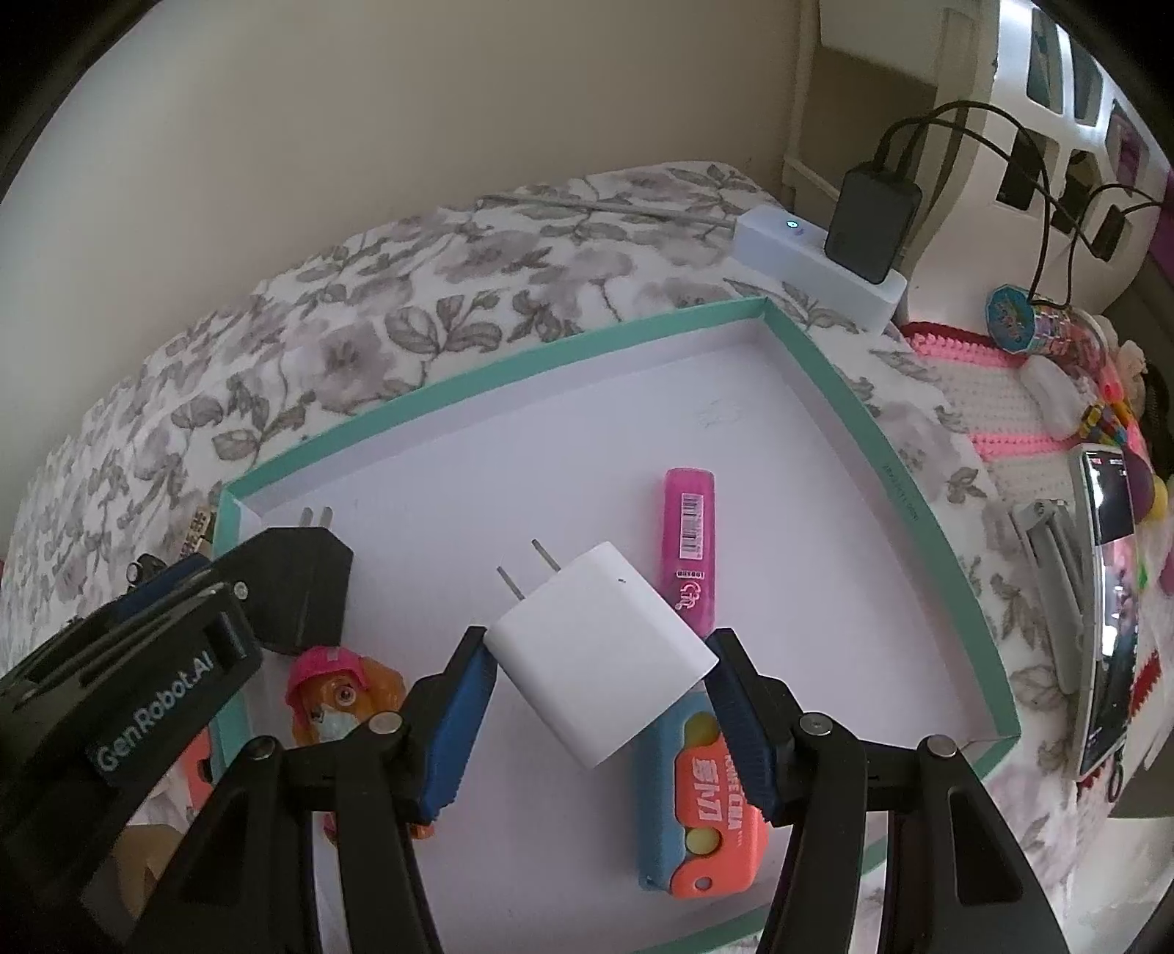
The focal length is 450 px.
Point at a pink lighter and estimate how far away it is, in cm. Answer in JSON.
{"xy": [687, 544], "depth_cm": 16.0}
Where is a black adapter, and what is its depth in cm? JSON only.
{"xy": [878, 203], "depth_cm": 15.9}
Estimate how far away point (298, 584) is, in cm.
14.5
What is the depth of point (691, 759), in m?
0.118
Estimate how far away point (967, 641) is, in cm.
12.7
